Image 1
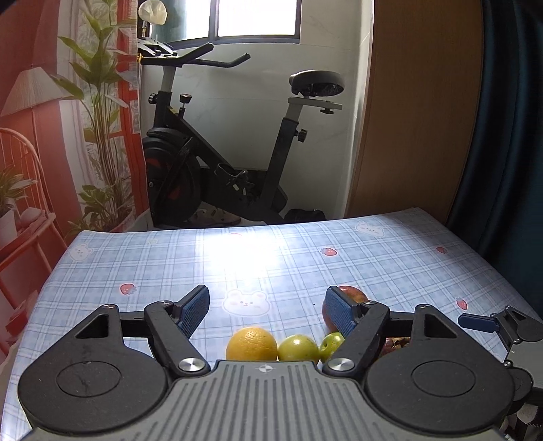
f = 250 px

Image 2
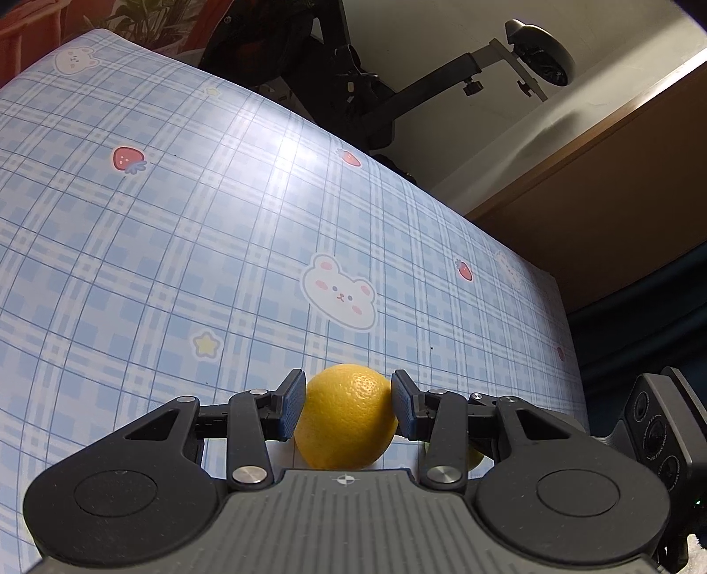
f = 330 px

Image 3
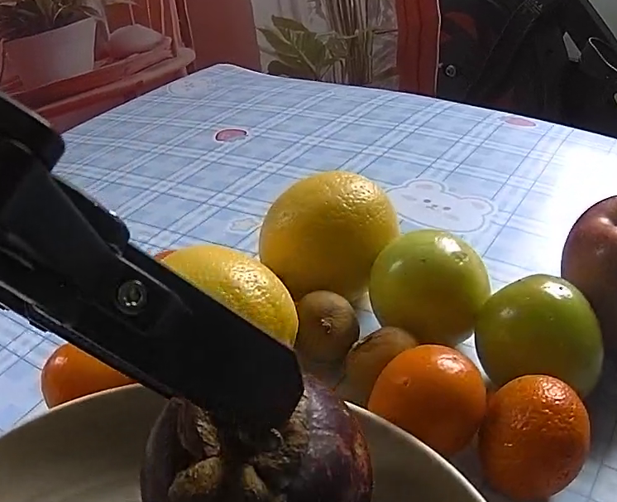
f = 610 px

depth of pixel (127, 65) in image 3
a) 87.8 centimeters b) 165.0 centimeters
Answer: a)
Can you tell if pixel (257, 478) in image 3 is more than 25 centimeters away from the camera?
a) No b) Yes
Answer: a)
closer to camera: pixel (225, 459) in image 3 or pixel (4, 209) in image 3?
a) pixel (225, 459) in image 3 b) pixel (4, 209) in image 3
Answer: b)
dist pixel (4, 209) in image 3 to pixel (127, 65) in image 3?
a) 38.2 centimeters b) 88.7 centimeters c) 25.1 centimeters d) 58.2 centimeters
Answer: b)
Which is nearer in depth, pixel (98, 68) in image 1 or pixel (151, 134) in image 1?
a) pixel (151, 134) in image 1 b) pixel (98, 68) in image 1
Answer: b)
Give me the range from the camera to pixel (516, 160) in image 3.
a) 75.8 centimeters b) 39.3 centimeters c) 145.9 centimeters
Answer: b)
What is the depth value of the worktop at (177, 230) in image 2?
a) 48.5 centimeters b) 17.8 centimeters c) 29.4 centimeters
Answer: b)
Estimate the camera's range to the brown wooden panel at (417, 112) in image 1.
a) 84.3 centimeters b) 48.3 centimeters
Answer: b)
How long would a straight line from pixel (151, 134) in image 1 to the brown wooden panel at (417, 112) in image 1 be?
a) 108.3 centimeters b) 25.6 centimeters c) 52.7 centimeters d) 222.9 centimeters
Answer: a)
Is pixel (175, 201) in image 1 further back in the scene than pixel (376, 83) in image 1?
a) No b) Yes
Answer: b)
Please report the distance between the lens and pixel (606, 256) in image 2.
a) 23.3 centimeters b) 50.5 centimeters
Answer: b)
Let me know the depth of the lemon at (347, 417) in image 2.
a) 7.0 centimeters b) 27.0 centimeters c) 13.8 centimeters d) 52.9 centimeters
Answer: c)
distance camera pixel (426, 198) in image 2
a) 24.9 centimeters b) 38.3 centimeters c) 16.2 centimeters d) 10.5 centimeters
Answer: b)
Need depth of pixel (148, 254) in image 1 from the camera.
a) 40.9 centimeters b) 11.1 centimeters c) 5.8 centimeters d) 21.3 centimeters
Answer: a)
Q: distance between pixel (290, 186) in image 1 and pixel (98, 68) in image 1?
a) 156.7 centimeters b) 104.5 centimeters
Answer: b)
